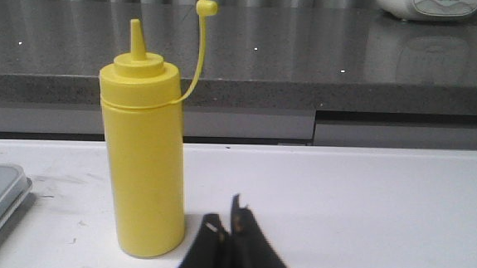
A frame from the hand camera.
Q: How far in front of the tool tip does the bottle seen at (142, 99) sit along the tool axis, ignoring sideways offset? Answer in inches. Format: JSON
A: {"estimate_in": 7.4}
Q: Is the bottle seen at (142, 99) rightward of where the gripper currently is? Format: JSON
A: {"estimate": false}
